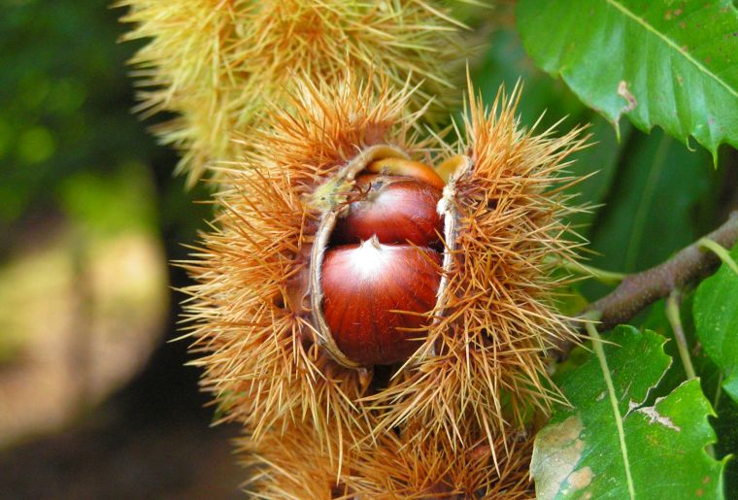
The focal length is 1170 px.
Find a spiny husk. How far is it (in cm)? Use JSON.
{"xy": [463, 319], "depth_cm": 23.2}
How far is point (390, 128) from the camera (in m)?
0.269
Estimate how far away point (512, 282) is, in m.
0.234
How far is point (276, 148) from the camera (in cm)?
25.7
